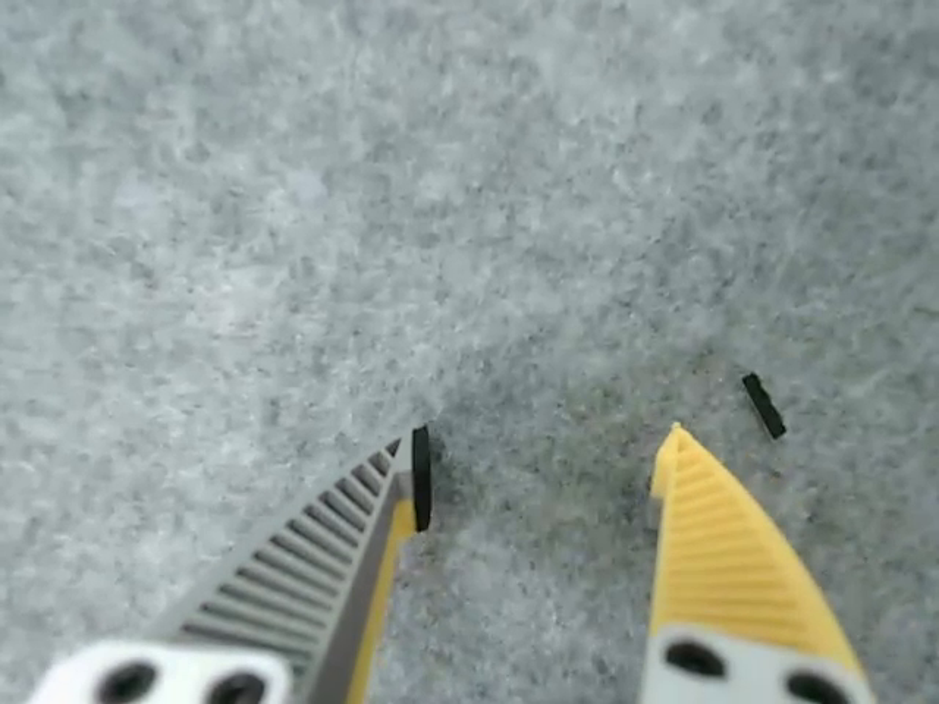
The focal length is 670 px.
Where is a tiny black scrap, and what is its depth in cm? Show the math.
Position in the image: (757, 395)
Endpoints: (747, 374), (781, 436)
Size in the image = sqrt((781 - 747)^2 + (436 - 374)^2) = 71 px
Physical size: about 1.3 cm
Depth = focal length * physical size / size in the image = 670 * 1.3 / 71 = 12.3 cm
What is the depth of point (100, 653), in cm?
7.1
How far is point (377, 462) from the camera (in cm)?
11.4
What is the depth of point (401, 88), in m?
0.112
